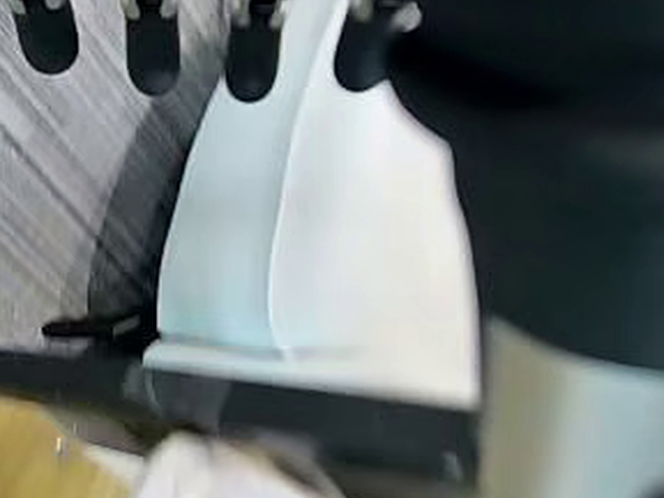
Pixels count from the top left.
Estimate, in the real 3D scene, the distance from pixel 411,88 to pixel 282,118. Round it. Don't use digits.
Fifty-seven centimetres.
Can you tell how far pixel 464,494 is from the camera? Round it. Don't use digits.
Twenty-two centimetres.
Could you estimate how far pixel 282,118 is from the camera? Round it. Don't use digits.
Sixty-two centimetres.
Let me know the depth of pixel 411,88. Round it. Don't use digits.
Seven centimetres.
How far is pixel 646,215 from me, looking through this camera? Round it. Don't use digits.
Six centimetres.
